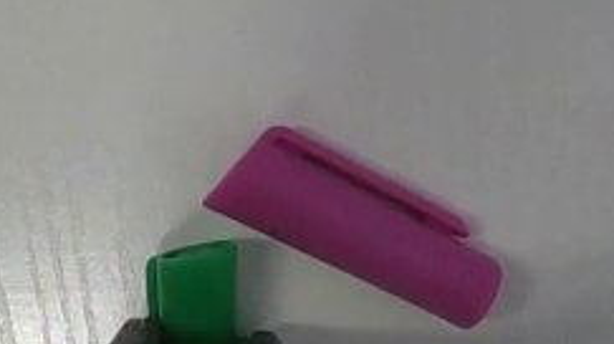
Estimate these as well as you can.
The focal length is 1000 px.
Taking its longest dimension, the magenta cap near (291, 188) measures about 4 centimetres.
